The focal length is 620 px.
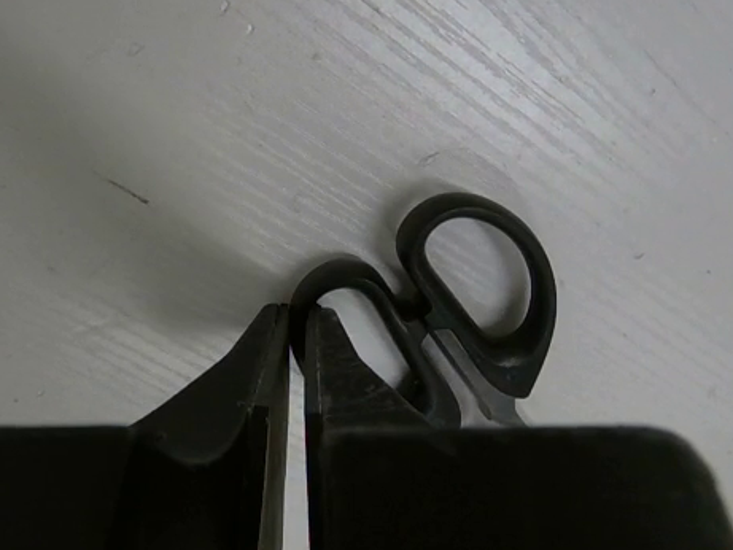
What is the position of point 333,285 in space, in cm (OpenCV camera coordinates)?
(-0.8, 0.2, 14.5)

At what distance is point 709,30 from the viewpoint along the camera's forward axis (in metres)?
0.146

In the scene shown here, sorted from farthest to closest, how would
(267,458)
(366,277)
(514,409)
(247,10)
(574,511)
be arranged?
(514,409), (366,277), (247,10), (267,458), (574,511)

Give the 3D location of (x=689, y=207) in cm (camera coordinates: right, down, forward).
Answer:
(8.3, -1.8, 16.5)

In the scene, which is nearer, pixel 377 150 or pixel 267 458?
pixel 267 458

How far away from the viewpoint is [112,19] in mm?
116

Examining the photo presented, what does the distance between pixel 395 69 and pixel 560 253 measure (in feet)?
0.211

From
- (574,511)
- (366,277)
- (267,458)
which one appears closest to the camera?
(574,511)

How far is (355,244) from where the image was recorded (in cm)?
14.7

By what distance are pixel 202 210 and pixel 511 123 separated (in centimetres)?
7.3

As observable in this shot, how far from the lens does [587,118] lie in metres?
0.148

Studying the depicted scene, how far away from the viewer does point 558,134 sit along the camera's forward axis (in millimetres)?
148

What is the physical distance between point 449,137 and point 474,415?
0.246 feet

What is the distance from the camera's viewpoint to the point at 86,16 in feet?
0.378

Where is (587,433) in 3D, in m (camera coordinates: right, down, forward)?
(0.012, 0.009, 0.036)

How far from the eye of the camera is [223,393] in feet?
0.297

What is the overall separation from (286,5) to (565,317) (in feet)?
0.347

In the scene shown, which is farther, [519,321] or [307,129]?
[519,321]

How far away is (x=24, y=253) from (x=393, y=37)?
92 millimetres

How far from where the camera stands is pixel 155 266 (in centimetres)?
13.8

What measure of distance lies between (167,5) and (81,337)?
0.077 m

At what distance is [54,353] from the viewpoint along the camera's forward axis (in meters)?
0.141

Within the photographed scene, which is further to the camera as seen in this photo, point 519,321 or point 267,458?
point 519,321
